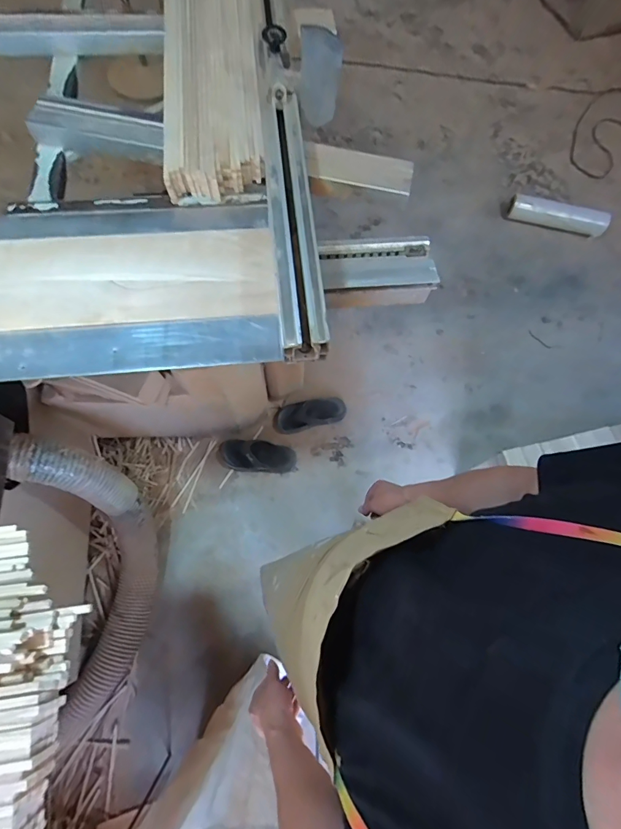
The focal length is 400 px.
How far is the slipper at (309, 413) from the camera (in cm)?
155.6
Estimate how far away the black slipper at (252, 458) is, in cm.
147.5
